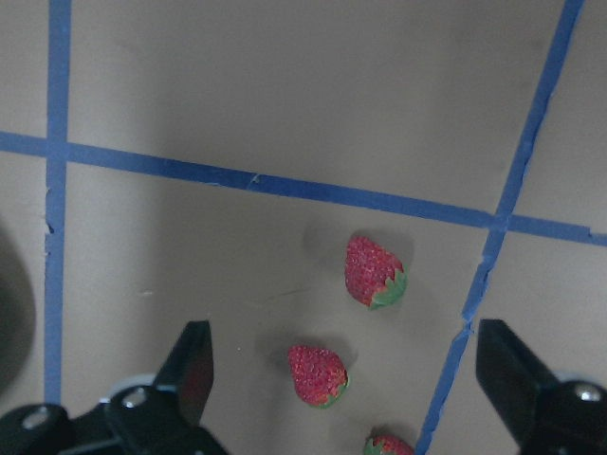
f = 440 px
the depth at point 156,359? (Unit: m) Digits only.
0.262
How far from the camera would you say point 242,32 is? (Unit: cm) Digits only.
20.8
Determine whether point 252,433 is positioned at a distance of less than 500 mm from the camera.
Yes.
